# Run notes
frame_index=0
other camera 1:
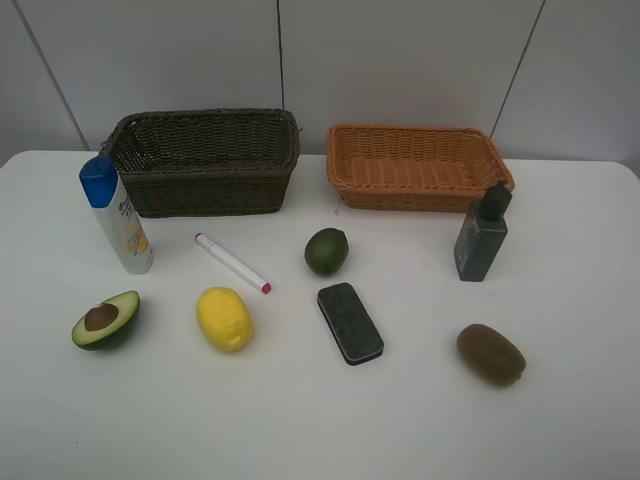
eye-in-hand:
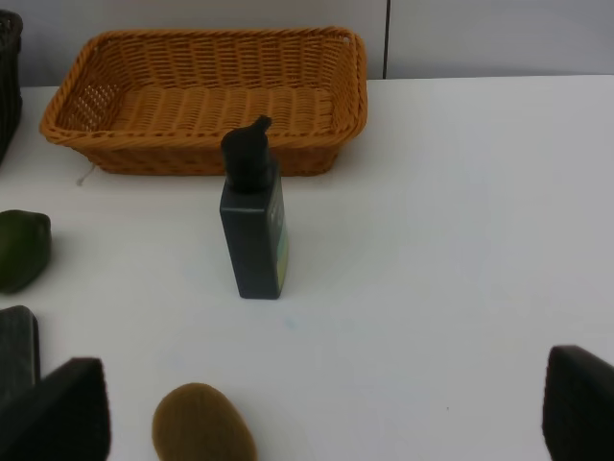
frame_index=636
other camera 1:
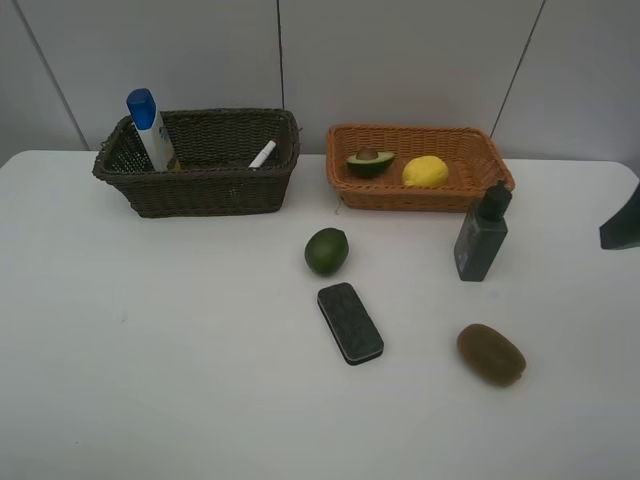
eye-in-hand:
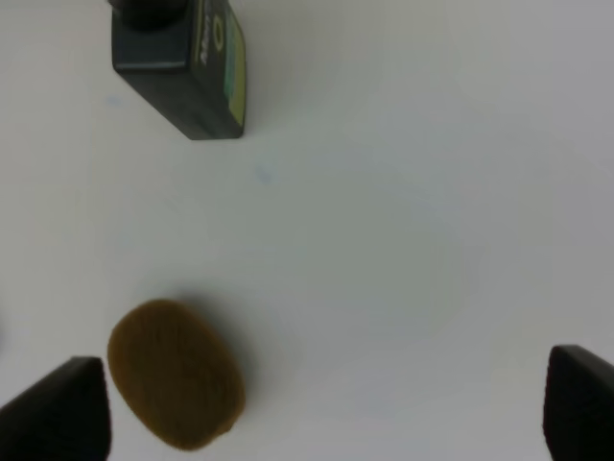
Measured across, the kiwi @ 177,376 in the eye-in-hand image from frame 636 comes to 2.2 in.
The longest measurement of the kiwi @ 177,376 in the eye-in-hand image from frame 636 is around 3.2 in.
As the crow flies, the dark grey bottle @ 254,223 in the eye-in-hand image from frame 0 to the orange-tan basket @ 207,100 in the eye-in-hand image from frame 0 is 12.8 in.
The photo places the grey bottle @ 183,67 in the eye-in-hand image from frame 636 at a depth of 9.2 in.
